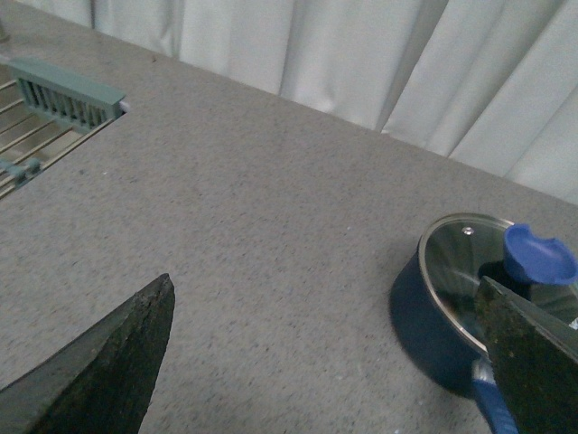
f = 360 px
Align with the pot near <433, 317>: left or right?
Right.

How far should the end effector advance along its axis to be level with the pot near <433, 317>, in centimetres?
Approx. 14.4 centimetres.

